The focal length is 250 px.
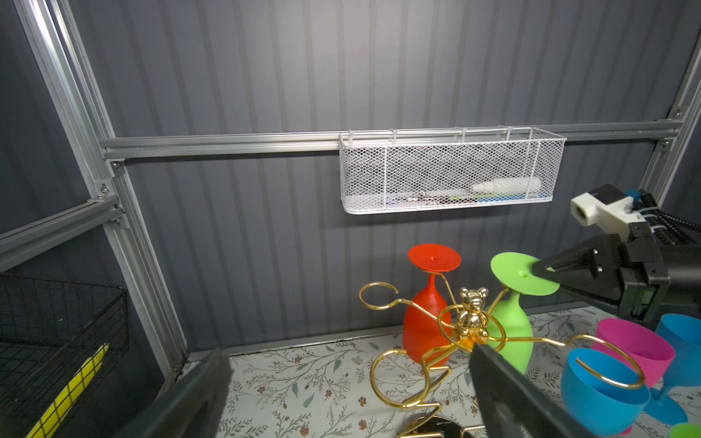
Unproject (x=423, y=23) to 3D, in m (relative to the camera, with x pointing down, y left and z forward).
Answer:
(-0.328, -0.130, 0.439)

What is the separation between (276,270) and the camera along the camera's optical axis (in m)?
0.581

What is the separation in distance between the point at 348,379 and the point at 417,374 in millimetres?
150

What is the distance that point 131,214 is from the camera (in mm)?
481

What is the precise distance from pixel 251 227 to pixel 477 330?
457 mm

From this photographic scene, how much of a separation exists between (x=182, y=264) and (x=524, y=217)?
0.823 m

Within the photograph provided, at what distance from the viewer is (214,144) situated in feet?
1.483

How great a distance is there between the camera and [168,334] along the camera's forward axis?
0.577 meters

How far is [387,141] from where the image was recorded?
483 mm

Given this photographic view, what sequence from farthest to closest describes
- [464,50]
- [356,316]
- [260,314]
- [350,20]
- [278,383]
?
[356,316]
[260,314]
[278,383]
[464,50]
[350,20]

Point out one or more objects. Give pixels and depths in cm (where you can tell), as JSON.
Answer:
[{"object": "wine glass rack", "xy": [470, 319]}, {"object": "back wall", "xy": [265, 75], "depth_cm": 44.1}]

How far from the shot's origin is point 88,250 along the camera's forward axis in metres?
0.418

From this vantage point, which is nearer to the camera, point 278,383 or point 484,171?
point 484,171

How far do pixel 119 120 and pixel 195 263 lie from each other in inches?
11.30

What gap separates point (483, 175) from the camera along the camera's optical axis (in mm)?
432

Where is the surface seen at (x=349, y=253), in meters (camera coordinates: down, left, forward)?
(0.078, 0.002, 0.591)

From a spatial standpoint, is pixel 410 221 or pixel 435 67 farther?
pixel 410 221

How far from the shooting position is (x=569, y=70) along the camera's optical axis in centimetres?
50.0
